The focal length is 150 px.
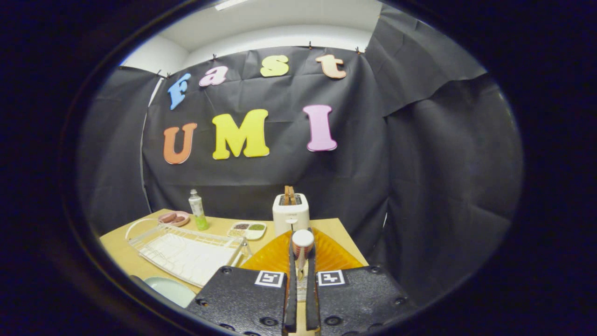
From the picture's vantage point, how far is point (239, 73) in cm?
72.7

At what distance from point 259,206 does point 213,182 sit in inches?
12.49

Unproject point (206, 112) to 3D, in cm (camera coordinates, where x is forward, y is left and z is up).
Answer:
(72.9, 60.4, 42.7)

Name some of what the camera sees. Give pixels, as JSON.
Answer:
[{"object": "plate", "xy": [170, 289]}, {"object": "spoon", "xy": [302, 245]}, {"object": "dish rack", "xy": [186, 252]}, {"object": "orange basket", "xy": [275, 255]}, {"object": "table", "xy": [122, 254]}]

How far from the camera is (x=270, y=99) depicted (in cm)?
77.1

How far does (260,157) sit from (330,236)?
22.43 inches

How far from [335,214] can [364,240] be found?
33.7cm

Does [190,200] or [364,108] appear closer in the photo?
[190,200]

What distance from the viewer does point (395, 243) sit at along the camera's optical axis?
0.651 metres

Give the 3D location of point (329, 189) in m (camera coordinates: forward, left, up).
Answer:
(0.827, -0.146, -0.114)

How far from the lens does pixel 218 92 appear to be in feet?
2.376

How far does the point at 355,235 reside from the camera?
85.4cm

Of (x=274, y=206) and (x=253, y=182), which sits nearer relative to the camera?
(x=274, y=206)

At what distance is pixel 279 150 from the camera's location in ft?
2.606

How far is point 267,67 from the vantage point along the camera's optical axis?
742mm

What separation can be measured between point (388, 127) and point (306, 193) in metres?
0.664

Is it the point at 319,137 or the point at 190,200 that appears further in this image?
the point at 319,137

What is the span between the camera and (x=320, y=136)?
80.1cm
